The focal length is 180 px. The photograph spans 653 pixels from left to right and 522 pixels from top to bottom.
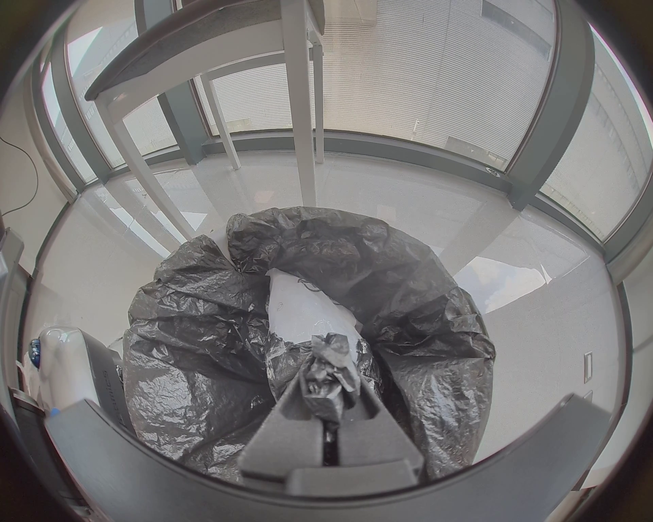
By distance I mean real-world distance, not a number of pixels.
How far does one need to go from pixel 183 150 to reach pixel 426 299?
1.042 metres

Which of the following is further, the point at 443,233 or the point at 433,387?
the point at 443,233

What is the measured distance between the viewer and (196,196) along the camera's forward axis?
1.778 ft

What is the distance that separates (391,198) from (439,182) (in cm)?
24.9

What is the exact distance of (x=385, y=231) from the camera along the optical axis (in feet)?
0.375

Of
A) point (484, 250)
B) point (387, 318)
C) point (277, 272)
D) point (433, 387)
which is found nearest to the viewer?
point (433, 387)

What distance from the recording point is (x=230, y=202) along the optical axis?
504 millimetres

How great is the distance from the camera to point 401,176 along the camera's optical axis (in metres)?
0.553

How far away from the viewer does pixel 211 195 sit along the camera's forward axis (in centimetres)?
53.5

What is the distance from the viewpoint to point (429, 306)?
10.1 centimetres

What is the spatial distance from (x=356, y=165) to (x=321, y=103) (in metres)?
0.244

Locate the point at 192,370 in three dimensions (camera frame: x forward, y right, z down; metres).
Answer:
(0.098, -0.100, 0.081)

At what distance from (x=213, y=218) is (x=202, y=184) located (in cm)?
24.7

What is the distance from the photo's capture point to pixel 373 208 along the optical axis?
467 millimetres

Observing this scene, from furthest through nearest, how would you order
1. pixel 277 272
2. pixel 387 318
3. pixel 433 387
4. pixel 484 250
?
pixel 484 250
pixel 277 272
pixel 387 318
pixel 433 387

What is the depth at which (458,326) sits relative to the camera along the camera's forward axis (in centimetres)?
8.3

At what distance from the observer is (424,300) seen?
10.3cm

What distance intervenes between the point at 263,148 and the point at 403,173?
0.578 metres

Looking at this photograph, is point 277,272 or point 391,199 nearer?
point 277,272

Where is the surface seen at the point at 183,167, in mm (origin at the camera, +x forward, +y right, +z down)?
(675, -732, -480)

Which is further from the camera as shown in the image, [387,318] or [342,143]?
[342,143]

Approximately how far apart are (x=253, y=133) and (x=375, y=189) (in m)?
0.617

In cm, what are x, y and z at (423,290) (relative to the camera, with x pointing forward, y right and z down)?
(10.3, 6.2, 1.9)
